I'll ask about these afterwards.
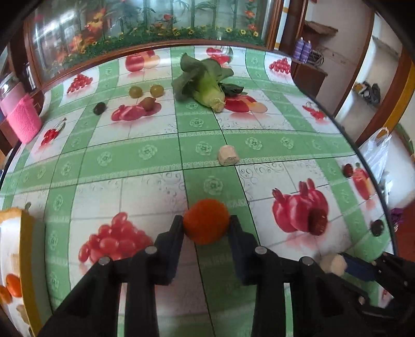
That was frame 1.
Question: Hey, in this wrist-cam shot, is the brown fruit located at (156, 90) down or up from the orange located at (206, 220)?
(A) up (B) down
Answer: (A) up

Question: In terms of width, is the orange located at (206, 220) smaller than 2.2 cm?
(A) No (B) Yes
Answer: (A) No

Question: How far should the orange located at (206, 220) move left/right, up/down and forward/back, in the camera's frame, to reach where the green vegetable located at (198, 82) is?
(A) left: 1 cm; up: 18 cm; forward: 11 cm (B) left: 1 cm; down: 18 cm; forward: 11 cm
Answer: (A) left: 1 cm; up: 18 cm; forward: 11 cm

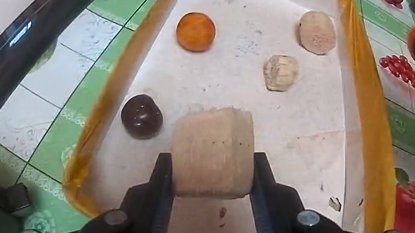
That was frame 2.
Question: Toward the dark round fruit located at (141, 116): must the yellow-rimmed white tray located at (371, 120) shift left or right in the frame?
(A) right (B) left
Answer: (B) left

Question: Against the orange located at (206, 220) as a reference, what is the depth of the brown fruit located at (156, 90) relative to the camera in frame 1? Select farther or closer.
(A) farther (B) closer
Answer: (A) farther

